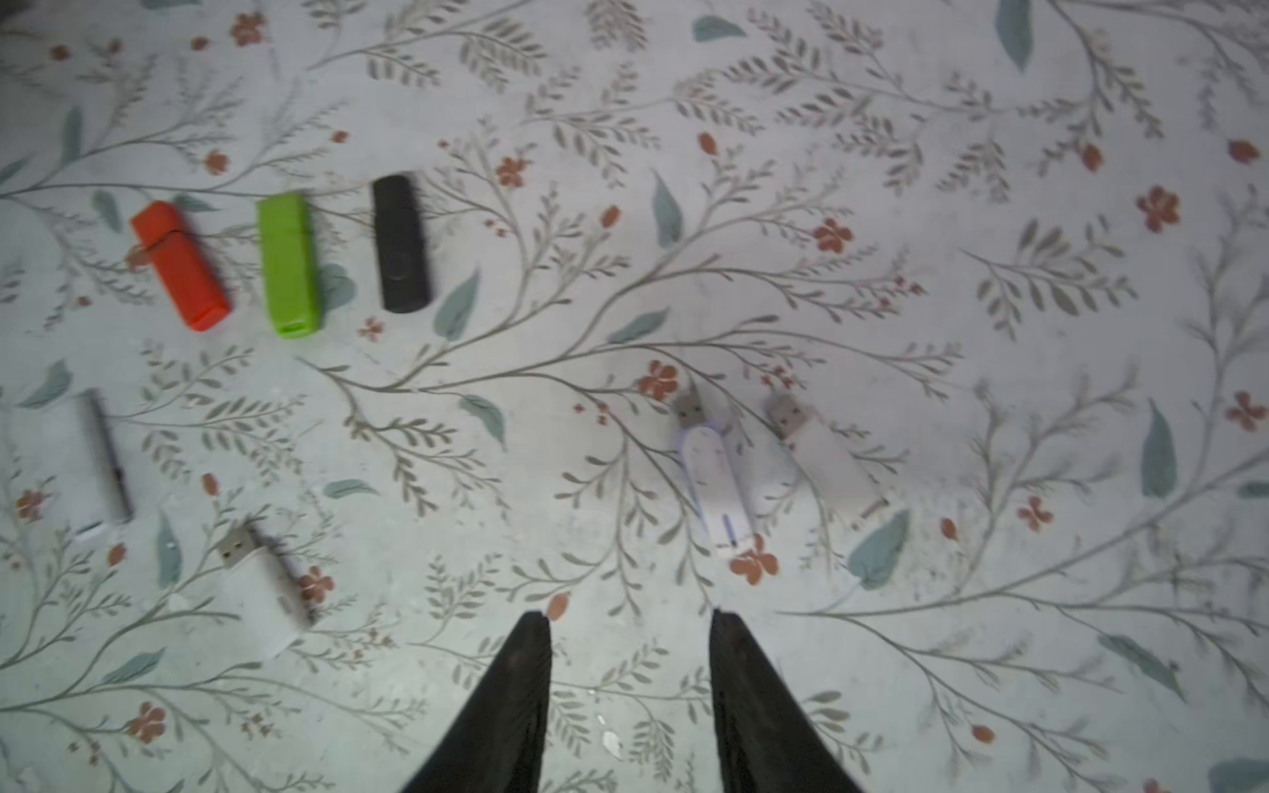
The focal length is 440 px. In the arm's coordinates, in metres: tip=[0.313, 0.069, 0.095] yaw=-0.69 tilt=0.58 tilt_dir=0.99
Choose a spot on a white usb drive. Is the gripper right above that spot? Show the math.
White usb drive: at (258, 582)
Going straight down, the gripper lands at: (646, 546)
Error right in the picture ≈ -0.158 m
Error up in the picture ≈ -0.015 m
Picture right, in the arm's axes = (cos(yaw), sin(yaw)) = (cos(-0.69), sin(-0.69)) = (0.771, -0.637)
Picture up, in the arm's axes = (-sin(yaw), cos(yaw)) = (0.637, 0.771)
Move = error right × picture right + error up × picture up = -0.158 × (0.771, -0.637) + (-0.015) × (0.637, 0.771) = (-0.131, 0.089) m
Goal = tip + move = (0.313, 0.069) + (-0.131, 0.089) = (0.182, 0.158) m
Length of the move = √((-0.131)² + 0.089²) = 0.158 m
Lined up (within 0.02 m)? 0.158 ≥ 0.02, so no
